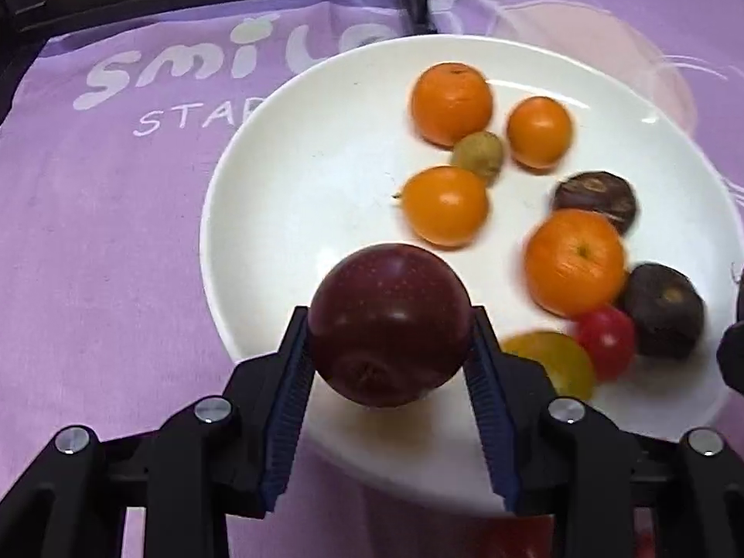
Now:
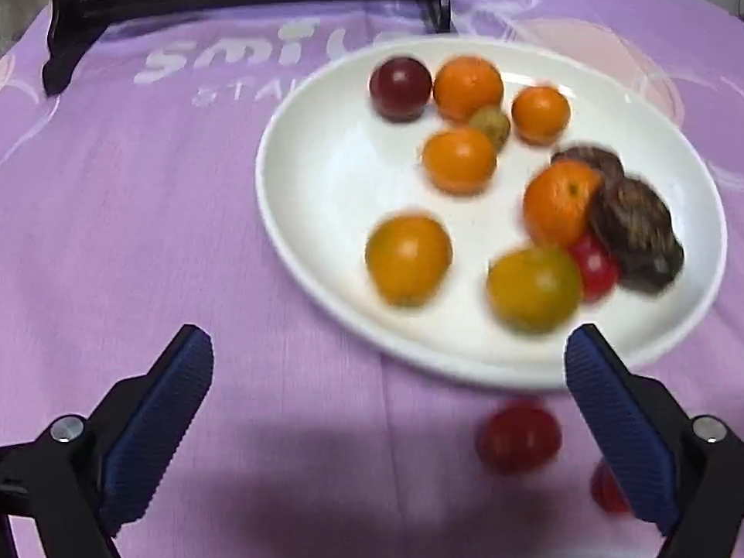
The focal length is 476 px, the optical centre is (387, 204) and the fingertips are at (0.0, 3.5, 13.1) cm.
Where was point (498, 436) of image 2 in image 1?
[495, 550]
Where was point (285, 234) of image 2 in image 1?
[238, 306]
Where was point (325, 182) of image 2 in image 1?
[286, 232]
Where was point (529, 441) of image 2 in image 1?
[530, 556]
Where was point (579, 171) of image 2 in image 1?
[590, 226]
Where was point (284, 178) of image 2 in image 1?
[237, 231]
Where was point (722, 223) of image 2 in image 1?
out of view
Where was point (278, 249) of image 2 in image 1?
[229, 327]
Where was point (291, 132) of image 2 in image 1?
[245, 171]
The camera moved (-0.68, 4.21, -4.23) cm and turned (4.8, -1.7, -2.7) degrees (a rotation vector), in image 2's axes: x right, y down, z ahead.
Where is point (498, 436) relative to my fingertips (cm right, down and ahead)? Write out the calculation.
Same point in image 1: (495, 550)
Lens distortion: too large to triangulate
Estimated depth ≈ 15.1 cm
Right of the camera ≈ 3.9 cm
Down from the camera ≈ 8.2 cm
Offset = (right, down, depth) - fingertips = (3.9, 8.2, 15.1) - (0.0, 3.5, 13.1) = (3.9, 4.7, 2.0) cm
Would the fingertips close on that exact spot? no
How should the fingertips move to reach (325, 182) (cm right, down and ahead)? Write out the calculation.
Same point in image 1: (286, 232)
Lens distortion: small
Without the rotation = (286, 232) rotated by (-4.8, 1.7, 2.7) degrees = (298, 268)
Parallax in y = 268 - 182 = 86 px
Pixels from centre = 268 - 204 = 64 px
Depth = (focal length × move down - pixels from centre × move ahead) / parallax = (476 × 4.21 - 64 × (-4.23)) / 86 = (2003.96 - (-270.72)) / 86 = 2274.68 / 86 = 26.4 cm
Right of the camera = (x - centre x) × depth / focal length = (325 - 387) × 26.4 / 476 = -3.4 cm
Down from the camera = (y - centre y) × depth / focal length = (182 - 204) × 26.4 / 476 = -1.2 cm
Offset = (right, down, depth) - fingertips = (-3.4, -1.2, 26.4) - (0.0, 3.5, 13.1) = (-3.4, -4.7, 13.3) cm
Would the fingertips close on that exact spot? no
